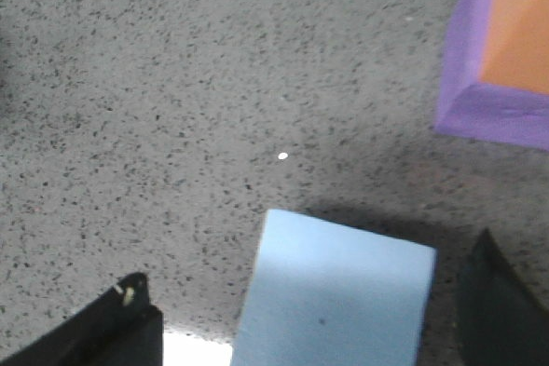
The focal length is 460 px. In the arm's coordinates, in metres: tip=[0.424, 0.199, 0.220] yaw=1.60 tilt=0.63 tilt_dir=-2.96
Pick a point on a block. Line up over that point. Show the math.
Block: at (336, 310)
Where the gripper would land: (320, 302)
Gap right in the image ~ 0.005 m
Gap up in the image ~ -0.002 m
Image right, in the arm's axes = (cos(yaw), sin(yaw)) = (cos(1.60), sin(1.60)) = (-0.029, 1.000)
Image up, in the arm's axes = (-sin(yaw), cos(yaw)) = (-1.000, -0.029)
Move = gap right * image right + gap up * image up = 0.005 * (-0.029, 1.000) + (-0.002) * (-1.000, -0.029) = (0.002, 0.005) m
New position = tip + move = (0.424, 0.199) + (0.002, 0.005) = (0.426, 0.204) m
Length of the move = sqrt(0.002**2 + 0.005**2) = 0.005 m
Lined up already (within 0.02 m)? 0.005 < 0.02, so yes
